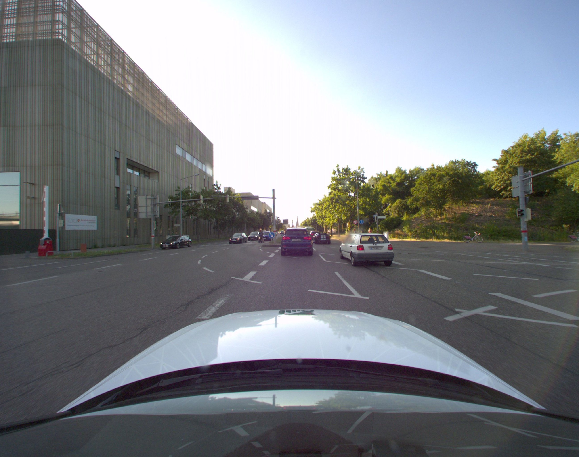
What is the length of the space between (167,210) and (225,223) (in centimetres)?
1470

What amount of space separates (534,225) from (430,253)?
23953mm

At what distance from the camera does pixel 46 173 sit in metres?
22.0

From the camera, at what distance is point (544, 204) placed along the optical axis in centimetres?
3033

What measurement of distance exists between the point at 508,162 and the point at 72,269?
163 feet

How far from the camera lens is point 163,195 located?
1530 inches

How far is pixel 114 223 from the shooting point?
28.3 m

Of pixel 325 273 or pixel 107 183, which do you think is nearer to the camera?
pixel 325 273

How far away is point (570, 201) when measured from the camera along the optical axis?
23.9 meters

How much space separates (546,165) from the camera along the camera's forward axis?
29.5 metres

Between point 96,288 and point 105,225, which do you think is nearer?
point 96,288

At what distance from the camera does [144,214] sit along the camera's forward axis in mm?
25160

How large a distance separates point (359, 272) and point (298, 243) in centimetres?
502

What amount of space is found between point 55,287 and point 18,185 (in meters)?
32.2

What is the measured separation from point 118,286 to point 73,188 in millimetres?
25543

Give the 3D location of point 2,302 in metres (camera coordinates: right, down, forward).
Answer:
(-7.06, 1.79, 5.25)

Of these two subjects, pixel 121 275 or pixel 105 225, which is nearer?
pixel 121 275

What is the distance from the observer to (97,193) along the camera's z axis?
85.3ft

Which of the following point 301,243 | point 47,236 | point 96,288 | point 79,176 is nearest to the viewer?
point 96,288

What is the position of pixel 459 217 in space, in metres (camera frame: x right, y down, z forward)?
(22.37, -1.28, 29.26)

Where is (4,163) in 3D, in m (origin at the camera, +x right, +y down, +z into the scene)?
(-29.43, -6.40, 22.06)

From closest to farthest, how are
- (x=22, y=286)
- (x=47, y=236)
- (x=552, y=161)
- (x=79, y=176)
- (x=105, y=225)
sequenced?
(x=22, y=286) < (x=47, y=236) < (x=79, y=176) < (x=105, y=225) < (x=552, y=161)

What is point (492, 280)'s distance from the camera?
6.25 meters
